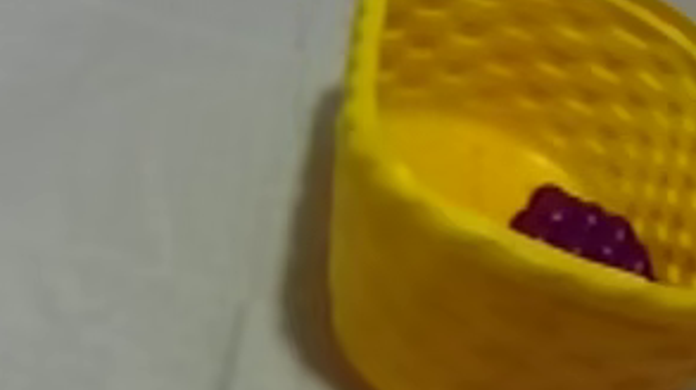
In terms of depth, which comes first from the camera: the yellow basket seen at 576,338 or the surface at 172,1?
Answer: The nearer one is the yellow basket seen at 576,338.
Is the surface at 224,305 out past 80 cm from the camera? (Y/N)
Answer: N
